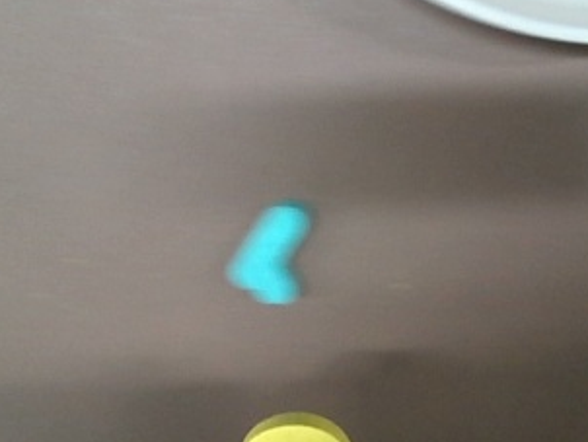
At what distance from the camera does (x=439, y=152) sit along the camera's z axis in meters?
0.195

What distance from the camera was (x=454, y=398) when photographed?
0.696 ft

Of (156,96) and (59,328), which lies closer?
(156,96)

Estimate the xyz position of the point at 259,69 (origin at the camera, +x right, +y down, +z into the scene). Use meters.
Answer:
(-0.009, -0.039, 0.196)

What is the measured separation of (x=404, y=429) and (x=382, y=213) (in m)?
0.065

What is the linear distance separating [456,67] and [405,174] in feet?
0.100

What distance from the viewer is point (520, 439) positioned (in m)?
0.213

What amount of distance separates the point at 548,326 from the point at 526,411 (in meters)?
0.027

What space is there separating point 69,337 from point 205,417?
0.046 meters

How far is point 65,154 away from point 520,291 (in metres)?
0.129

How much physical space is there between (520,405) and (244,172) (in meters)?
0.101

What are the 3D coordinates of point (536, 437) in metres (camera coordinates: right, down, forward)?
(0.069, 0.062, 0.212)

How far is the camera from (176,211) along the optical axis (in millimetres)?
209

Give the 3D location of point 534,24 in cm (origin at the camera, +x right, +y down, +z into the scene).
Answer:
(5.1, -4.2, 15.8)

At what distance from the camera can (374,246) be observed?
0.204 m

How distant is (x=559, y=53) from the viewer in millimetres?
185

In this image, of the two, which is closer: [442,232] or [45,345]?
[442,232]

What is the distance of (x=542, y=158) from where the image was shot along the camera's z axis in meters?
0.192

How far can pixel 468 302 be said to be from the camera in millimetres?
204

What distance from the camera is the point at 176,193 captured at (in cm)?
20.8
